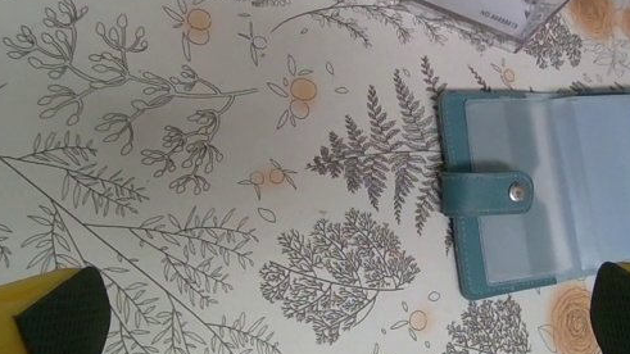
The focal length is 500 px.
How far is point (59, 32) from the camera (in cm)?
20.5
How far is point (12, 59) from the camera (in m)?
0.197
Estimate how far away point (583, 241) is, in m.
0.267
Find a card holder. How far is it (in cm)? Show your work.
Location: (560, 189)
Endpoints: (534, 93), (572, 279)
Size in the image = √((572 − 534)² + (279 − 93)²) = 190 px
True size ≈ 10.2 cm
Distance from the camera = focal length × true size / size in the image = 500 × 10.2 / 190 = 26.8 cm
